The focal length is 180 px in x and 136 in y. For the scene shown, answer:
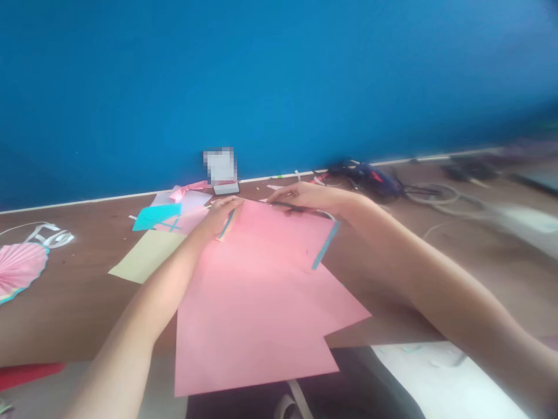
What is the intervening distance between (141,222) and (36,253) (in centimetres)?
27.3

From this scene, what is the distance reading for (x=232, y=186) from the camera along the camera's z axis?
19.80 inches

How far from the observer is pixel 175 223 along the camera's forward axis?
0.42 m

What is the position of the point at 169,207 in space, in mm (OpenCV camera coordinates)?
(-312, -6, 465)

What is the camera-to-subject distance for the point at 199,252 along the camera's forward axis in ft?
1.17

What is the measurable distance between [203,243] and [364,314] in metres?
0.31

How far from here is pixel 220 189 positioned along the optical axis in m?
0.50

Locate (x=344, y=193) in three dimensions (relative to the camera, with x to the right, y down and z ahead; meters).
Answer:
(0.094, -0.033, 0.314)

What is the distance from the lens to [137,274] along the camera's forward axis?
1.018 feet

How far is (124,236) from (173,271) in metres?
0.24

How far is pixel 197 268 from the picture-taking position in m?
0.34

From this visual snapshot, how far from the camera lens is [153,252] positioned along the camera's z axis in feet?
1.17

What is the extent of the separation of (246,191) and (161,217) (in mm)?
258

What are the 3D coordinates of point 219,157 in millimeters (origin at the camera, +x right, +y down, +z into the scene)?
(-164, -194, 485)

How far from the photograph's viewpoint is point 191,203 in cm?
48.2

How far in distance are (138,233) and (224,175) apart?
31.0 centimetres

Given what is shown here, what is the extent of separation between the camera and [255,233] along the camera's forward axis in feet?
1.31

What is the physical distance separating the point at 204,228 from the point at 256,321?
8.92 inches
